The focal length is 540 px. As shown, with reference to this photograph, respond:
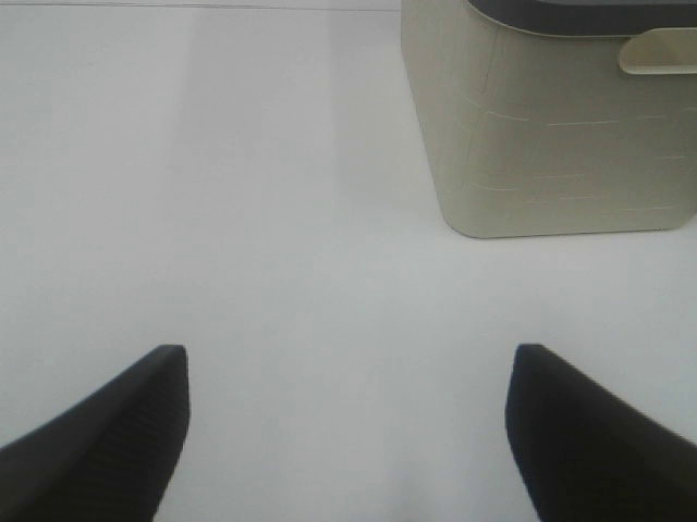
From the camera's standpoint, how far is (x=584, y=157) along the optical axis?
0.39 meters

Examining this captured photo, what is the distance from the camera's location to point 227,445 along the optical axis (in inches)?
13.39

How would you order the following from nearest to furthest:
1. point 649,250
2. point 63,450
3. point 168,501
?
point 63,450 < point 168,501 < point 649,250

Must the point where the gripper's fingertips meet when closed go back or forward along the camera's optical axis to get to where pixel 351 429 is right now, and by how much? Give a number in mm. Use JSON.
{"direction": "forward", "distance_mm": 229}

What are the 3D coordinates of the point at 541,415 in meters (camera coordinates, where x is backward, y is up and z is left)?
(-0.104, -0.033, -0.037)

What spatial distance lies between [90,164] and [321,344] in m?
0.27

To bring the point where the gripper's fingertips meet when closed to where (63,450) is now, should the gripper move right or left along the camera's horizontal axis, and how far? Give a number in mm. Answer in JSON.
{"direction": "left", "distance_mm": 40}

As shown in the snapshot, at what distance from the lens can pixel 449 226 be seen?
459 mm

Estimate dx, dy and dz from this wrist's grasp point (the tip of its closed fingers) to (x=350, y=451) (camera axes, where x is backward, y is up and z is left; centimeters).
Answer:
(-22.0, -9.9, -0.1)

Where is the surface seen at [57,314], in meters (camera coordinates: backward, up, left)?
(-0.391, -0.052, 0.207)

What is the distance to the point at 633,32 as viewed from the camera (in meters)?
0.30

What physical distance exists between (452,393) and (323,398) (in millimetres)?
86

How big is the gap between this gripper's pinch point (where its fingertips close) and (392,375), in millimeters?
261

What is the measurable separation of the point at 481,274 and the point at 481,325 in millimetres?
46

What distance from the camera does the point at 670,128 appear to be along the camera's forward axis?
1.214 ft

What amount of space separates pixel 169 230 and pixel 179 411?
351 millimetres

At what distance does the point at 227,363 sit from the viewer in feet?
1.22

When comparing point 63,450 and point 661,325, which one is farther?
point 661,325

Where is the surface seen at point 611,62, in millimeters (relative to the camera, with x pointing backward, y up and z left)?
(-324, 106, -155)

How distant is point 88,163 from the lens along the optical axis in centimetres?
48.6

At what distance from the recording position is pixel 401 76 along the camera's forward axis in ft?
1.93

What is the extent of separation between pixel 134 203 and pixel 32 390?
16.7cm

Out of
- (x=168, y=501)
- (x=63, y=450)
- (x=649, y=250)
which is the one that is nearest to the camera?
(x=63, y=450)

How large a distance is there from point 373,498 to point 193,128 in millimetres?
365

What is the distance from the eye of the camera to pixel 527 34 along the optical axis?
0.31 metres

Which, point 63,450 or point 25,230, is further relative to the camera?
point 25,230

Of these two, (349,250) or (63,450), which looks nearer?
(63,450)
